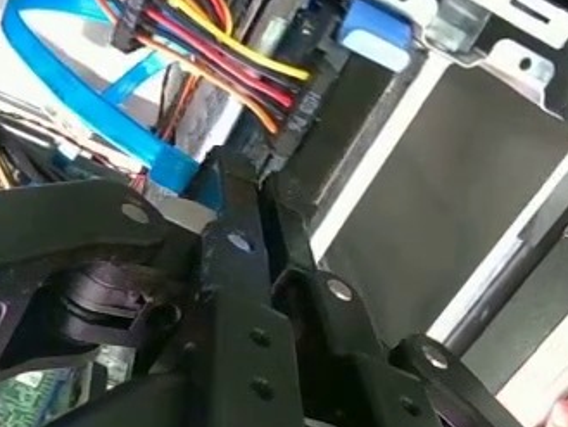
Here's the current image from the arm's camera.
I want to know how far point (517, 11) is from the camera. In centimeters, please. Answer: That's 15.8 cm.
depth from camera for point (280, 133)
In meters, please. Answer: Maybe 0.171 m.
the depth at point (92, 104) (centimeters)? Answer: 15.8 cm from the camera.
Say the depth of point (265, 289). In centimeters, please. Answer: Roughly 10.8 cm from the viewpoint.
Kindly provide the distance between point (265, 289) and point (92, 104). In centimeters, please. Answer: About 7.5 cm apart.
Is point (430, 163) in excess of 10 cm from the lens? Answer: Yes
